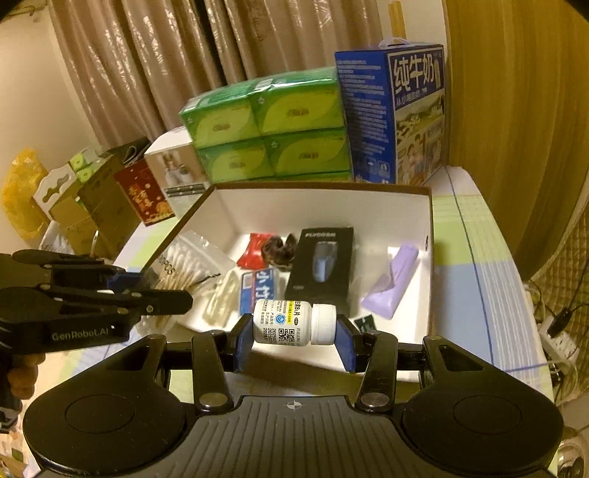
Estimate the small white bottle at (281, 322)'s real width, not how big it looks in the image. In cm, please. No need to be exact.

The breadth of the small white bottle at (281, 322) is about 2 cm.

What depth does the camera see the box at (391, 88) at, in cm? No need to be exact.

Along the camera's viewing axis, the box at (391, 88) is 31 cm out.

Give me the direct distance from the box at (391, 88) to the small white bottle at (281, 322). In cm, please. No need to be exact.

From the box at (391, 88) to the small white bottle at (281, 322) it is 34 cm.

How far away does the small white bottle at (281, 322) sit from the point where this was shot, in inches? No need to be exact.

Relative to the camera, the small white bottle at (281, 322) sits at a depth of 5 in.

